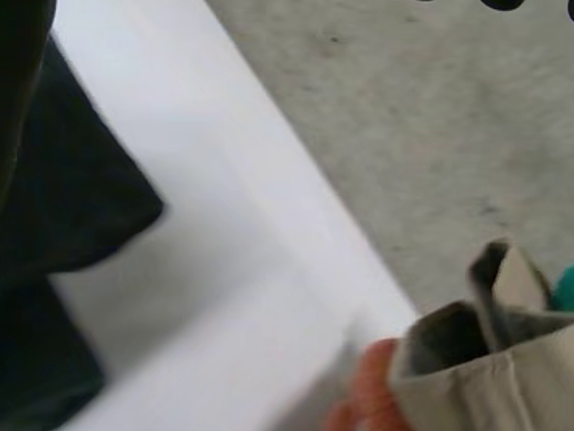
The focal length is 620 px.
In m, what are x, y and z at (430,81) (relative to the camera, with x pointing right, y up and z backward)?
(0.124, 0.115, -0.524)

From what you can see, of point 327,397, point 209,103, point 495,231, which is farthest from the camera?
point 495,231

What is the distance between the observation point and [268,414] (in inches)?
11.06

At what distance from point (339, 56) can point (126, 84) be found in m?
0.25

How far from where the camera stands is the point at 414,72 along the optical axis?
526mm

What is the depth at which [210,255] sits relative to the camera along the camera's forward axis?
318mm

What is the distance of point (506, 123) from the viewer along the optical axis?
0.51 metres

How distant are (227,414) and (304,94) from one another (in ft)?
1.18

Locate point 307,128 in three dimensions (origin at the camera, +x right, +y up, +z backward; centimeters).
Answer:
(1.9, 8.0, -56.5)

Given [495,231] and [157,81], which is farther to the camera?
[495,231]

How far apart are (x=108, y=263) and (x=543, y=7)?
1.344ft

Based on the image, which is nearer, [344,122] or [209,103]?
[209,103]

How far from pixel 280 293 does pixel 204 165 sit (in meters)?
0.09

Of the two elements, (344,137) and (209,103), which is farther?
(344,137)

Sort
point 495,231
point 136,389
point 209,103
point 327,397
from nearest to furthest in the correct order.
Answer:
point 136,389 → point 327,397 → point 209,103 → point 495,231

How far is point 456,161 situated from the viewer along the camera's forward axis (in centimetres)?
53.2

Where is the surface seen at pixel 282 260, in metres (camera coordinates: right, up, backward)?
(-0.003, -0.028, -0.387)

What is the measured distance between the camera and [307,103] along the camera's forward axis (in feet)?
1.84

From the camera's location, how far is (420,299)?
0.57 meters

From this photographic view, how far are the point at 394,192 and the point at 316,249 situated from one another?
0.14 metres

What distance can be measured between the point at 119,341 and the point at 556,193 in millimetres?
412

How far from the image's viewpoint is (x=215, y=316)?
290 millimetres

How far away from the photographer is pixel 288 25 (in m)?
0.55
